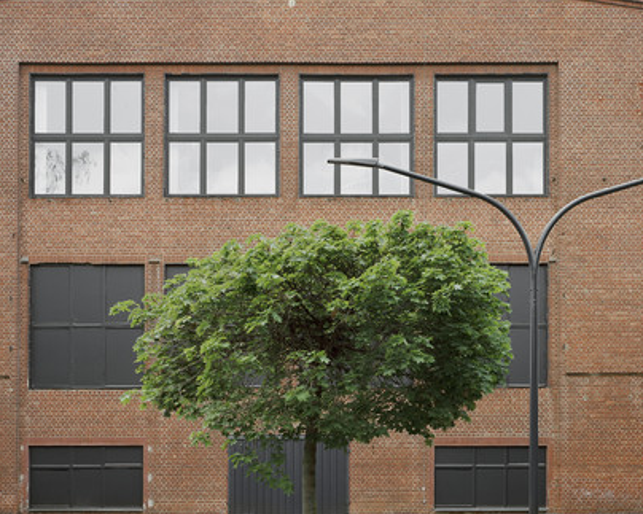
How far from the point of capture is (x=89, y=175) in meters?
31.9

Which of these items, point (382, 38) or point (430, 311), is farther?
point (382, 38)

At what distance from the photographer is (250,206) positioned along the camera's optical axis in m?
31.7

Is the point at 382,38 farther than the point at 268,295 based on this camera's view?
Yes

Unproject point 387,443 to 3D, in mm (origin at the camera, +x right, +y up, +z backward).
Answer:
(1573, -4436, -31620)

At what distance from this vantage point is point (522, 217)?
31.6m

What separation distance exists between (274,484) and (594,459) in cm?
2032

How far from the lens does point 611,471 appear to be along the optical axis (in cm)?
3144

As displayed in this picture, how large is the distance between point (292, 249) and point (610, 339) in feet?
69.5

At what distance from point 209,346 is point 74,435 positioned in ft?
68.1

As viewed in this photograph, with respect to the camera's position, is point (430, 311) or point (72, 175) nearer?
point (430, 311)

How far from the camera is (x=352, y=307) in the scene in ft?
37.6

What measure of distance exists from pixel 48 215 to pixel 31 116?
248cm

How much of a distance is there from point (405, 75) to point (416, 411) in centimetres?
2065

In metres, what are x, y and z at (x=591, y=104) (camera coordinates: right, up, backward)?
(6.50, 3.69, -31.86)

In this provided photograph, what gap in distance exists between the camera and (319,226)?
1186 cm

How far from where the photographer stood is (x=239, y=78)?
3205cm

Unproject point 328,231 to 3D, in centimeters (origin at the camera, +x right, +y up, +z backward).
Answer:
(6, 23, -1180)

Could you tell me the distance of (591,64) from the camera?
3198 cm

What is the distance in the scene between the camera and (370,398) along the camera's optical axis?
12.0 metres

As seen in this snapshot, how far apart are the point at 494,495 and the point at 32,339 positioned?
38.4 ft
